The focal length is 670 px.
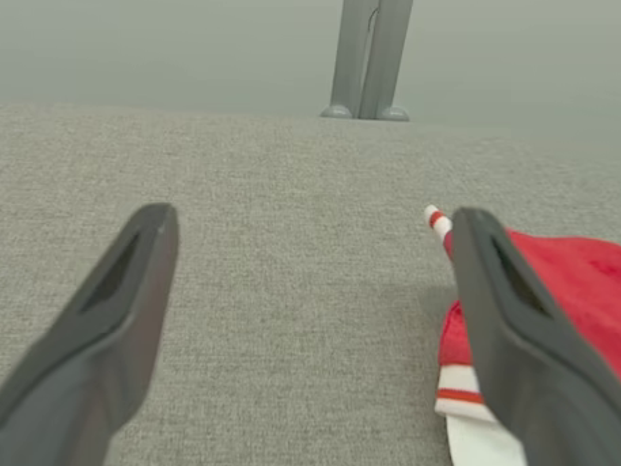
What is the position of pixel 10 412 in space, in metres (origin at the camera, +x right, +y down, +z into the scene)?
(-0.031, 0.018, 0.068)

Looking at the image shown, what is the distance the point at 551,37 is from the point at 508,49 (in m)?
0.05

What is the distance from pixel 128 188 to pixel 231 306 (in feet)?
0.34

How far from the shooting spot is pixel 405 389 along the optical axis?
0.814 ft

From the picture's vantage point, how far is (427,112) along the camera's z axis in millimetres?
797

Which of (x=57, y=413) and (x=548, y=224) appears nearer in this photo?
(x=57, y=413)

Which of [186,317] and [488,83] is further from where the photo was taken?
[488,83]

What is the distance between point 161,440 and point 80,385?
157 millimetres

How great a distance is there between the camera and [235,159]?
37.5cm

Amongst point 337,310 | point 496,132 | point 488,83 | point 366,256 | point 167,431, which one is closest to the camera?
point 167,431

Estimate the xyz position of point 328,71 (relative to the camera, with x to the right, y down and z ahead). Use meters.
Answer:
(0.020, -0.185, 0.747)

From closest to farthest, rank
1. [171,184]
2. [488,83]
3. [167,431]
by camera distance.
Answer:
1. [167,431]
2. [171,184]
3. [488,83]

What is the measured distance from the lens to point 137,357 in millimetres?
85

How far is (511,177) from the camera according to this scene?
15.54 inches

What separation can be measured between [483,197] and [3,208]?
248mm

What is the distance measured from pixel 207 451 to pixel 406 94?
62.8cm

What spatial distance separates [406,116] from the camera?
0.80 meters

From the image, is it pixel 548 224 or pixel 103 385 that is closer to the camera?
pixel 103 385

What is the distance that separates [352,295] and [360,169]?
0.12 meters

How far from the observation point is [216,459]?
21.7cm

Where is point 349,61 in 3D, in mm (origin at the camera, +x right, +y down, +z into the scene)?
(45, -196, 746)

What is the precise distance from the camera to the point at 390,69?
0.76 metres

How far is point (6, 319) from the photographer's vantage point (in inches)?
9.99
